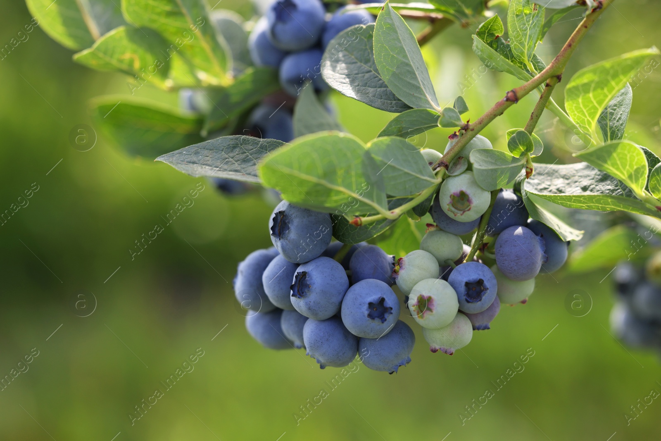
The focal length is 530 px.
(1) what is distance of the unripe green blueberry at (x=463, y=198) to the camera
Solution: ~12.8cm.
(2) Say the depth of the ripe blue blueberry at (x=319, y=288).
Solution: ~13.4cm.
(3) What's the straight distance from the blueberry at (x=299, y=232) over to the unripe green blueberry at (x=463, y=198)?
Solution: ~4.1cm.
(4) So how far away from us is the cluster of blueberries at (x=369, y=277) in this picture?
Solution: ~14.1cm.
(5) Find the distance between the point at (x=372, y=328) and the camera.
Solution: ~13.3cm.
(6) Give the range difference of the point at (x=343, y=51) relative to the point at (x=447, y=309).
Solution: ~3.4cm.
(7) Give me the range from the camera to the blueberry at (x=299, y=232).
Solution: ~13.4cm.
